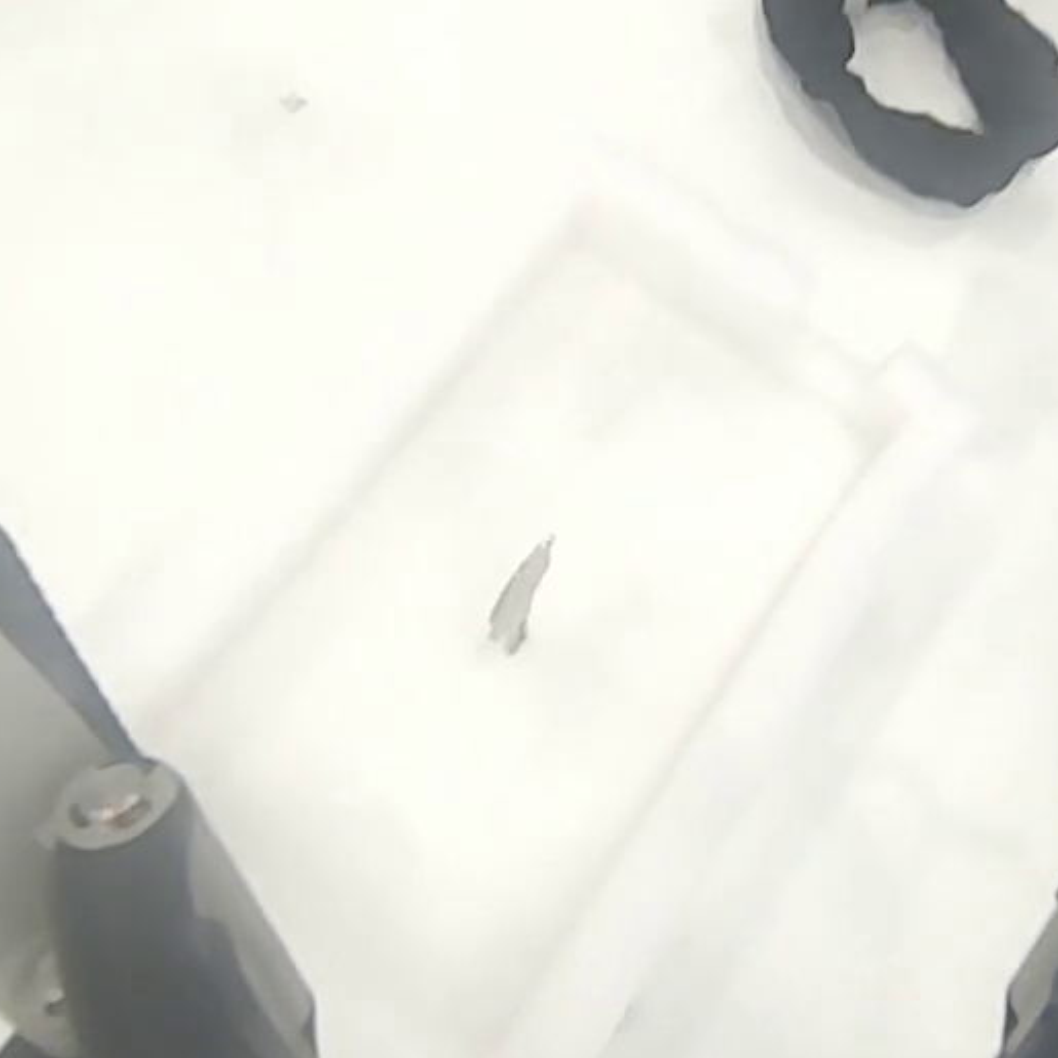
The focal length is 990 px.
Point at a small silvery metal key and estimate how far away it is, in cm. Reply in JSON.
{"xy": [512, 605], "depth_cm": 29.8}
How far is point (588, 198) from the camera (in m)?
0.349
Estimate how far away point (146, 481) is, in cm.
30.0
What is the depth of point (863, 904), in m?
0.300
